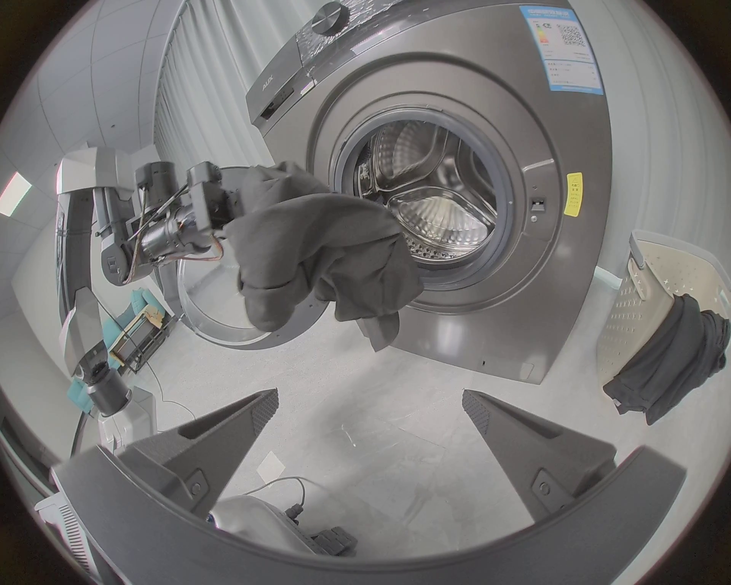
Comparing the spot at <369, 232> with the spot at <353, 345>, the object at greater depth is the spot at <353, 345>.
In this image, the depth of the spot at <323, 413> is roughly 55.9 centimeters.
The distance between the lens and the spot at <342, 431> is 49.3 centimeters.
